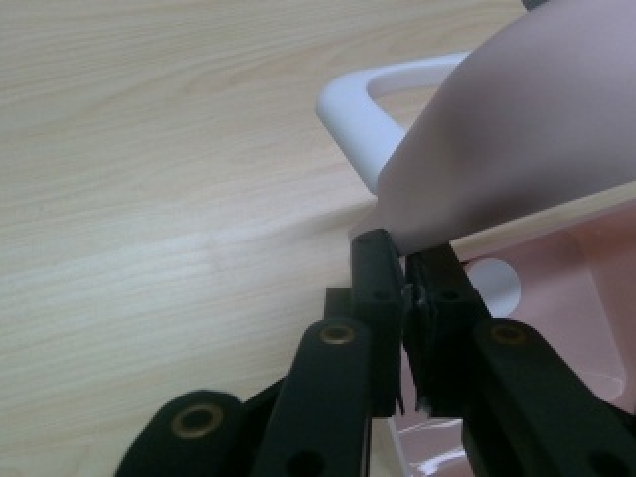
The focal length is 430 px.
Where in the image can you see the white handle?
[360, 112]

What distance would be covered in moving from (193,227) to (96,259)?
0.227 feet

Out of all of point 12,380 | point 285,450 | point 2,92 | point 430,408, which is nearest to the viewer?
point 285,450

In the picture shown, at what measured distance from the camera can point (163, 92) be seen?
1.094 ft

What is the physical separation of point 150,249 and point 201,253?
3.6cm

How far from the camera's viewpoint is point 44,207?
0.318 m

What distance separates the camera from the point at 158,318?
12.35 inches

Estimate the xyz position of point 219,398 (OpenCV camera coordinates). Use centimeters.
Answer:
(-1.4, 2.3, 6.4)

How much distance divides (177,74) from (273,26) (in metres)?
0.084

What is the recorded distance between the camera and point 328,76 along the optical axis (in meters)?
0.345

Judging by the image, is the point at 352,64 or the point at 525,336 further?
the point at 352,64

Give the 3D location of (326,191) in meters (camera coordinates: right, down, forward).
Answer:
(0.008, -0.036, 0.333)

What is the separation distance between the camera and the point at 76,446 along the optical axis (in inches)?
11.82

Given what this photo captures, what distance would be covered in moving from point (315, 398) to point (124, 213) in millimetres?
298

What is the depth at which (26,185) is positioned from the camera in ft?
1.046

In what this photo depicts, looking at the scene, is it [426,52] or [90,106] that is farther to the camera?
[426,52]

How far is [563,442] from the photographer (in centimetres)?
4.9

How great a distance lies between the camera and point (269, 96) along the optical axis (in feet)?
1.112
